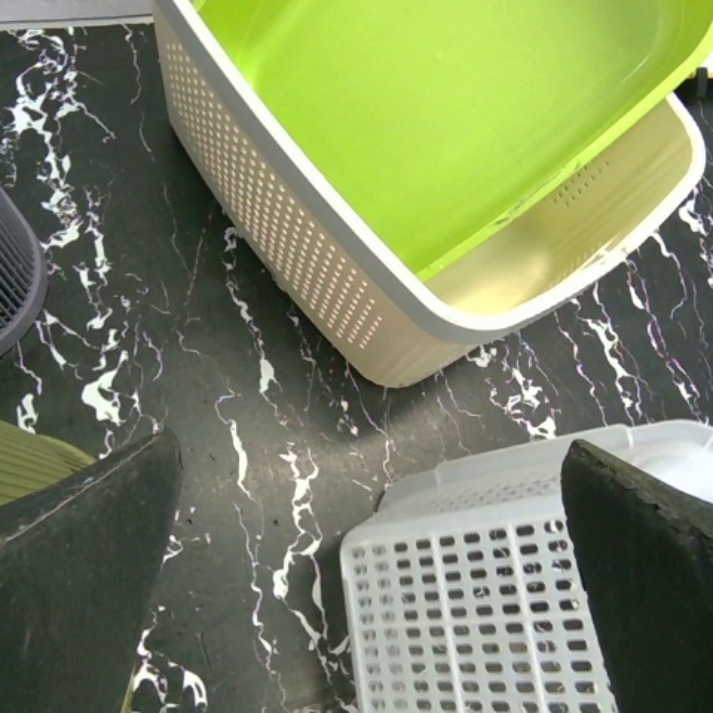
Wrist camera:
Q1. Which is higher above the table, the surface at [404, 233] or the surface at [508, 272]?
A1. The surface at [404, 233]

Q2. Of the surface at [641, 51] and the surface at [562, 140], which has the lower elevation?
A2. The surface at [562, 140]

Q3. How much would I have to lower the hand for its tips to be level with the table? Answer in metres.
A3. 0.366 meters

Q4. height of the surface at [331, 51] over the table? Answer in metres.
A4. 0.080 meters

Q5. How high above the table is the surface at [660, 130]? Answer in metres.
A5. 0.182 meters

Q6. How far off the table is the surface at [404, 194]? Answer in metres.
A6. 0.068 meters

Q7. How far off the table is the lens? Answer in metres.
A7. 0.510 meters

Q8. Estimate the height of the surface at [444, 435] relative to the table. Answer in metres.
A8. 0.000 meters

